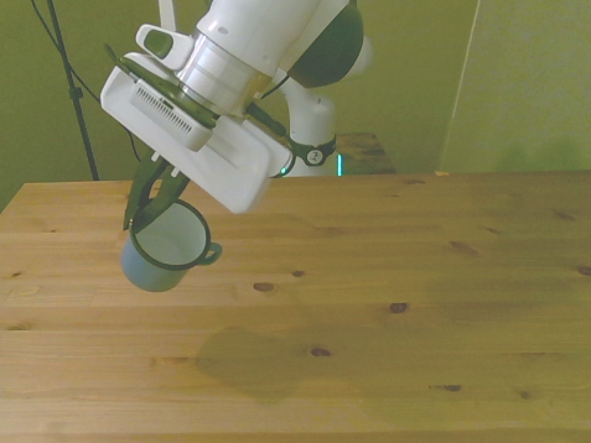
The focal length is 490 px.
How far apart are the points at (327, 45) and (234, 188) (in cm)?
18.4
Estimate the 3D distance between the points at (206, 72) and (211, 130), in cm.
5.9
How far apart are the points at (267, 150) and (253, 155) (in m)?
0.014
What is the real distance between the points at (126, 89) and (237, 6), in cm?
14.6
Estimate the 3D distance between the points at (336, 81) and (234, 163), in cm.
17.1
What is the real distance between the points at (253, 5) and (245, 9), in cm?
0.7
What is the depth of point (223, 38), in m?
0.429
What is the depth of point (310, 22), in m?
0.503
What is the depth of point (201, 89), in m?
0.443
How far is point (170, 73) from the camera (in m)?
0.469
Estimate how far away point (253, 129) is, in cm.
45.7
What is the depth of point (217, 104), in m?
0.461
